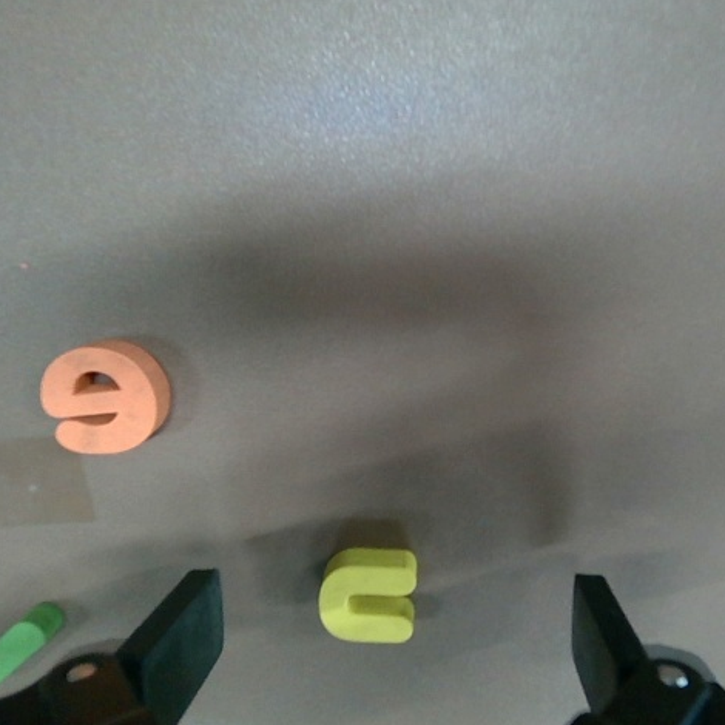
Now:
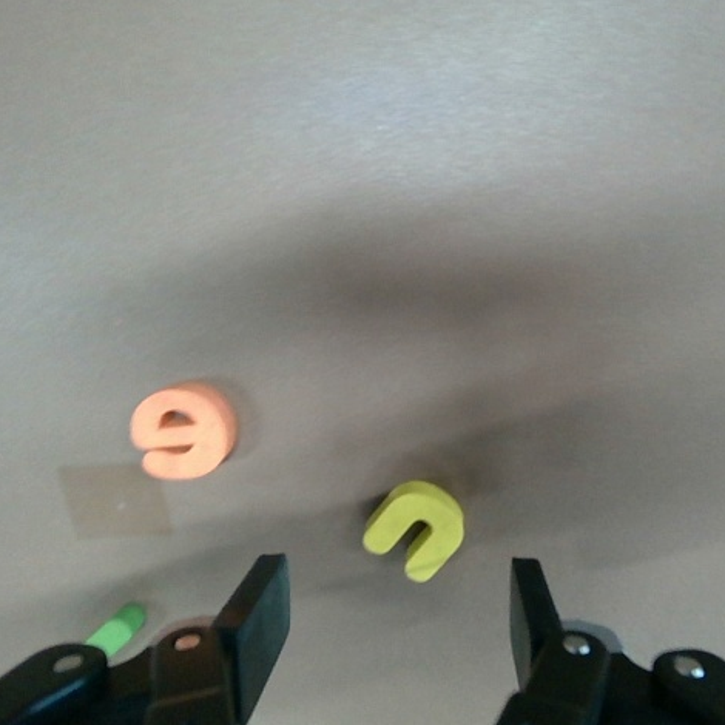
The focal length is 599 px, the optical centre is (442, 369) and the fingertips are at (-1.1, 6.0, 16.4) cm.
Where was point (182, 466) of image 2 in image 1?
[105, 439]
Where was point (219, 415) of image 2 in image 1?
[148, 379]
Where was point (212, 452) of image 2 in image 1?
[139, 423]
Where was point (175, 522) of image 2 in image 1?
[97, 505]
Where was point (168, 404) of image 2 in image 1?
[86, 365]
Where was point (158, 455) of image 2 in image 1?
[74, 426]
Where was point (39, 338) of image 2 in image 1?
out of view
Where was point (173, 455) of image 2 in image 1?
[93, 426]
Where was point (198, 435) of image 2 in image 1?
[122, 403]
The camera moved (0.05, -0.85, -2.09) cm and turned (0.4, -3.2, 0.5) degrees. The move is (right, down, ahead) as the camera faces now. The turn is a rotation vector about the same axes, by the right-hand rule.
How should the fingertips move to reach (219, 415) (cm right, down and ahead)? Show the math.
In image 1: (148, 379)
Lens distortion: small
Corrected for the turn = (148, 379) rotated by (-0.4, 3.2, -0.5) degrees = (189, 385)
Parallax in x = 189 - 219 = -30 px
Pixels from centre = 189 - 442 = -253 px
Depth = (focal length × move right - pixels from centre × move ahead) / parallax = (599 × 0.05 - (-253) × (-2.09)) / (-30) = (29.95 - 528.77) / (-30) = -498.82 / (-30) = 16.6 cm
Right of the camera = (x - centre x) × depth / focal length = (219 - 442) × 16.6 / 599 = -6.2 cm
Down from the camera = (y - centre y) × depth / focal length = (415 - 369) × 16.6 / 599 = 1.3 cm
Offset = (right, down, depth) - fingertips = (-6.2, 1.3, 16.6) - (-1.1, 6.0, 16.4) = (-5.1, -4.7, 0.2) cm
Would closing now pinch that exact spot? no
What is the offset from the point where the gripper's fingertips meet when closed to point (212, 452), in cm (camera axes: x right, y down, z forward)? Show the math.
In image 1: (139, 423)
Lens distortion: small
Corrected for the turn = (139, 423) rotated by (-0.4, 3.2, -0.5) degrees = (180, 428)
Parallax in x = 180 - 212 = -32 px
Pixels from centre = 180 - 442 = -262 px
Depth = (focal length × move right - pixels from centre × move ahead) / parallax = (599 × 0.05 - (-262) × (-2.09)) / (-32) = (29.95 - 547.58) / (-32) = -517.63 / (-32) = 16.2 cm
Right of the camera = (x - centre x) × depth / focal length = (212 - 442) × 16.2 / 599 = -6.2 cm
Down from the camera = (y - centre y) × depth / focal length = (452 - 369) × 16.2 / 599 = 2.2 cm
Offset = (right, down, depth) - fingertips = (-6.2, 2.2, 16.2) - (-1.1, 6.0, 16.4) = (-5.1, -3.8, -0.2) cm
Would closing now pinch that exact spot? no
